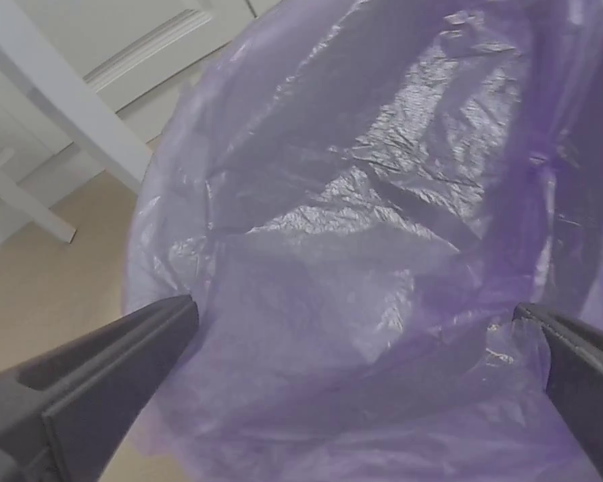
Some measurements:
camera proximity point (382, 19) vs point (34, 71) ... Point (382, 19)
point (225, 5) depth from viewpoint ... 0.411 metres
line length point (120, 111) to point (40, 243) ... 0.298 metres
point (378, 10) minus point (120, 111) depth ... -0.378 metres
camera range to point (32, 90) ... 0.161 metres
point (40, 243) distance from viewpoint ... 0.586 metres
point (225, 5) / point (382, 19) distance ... 0.389 metres
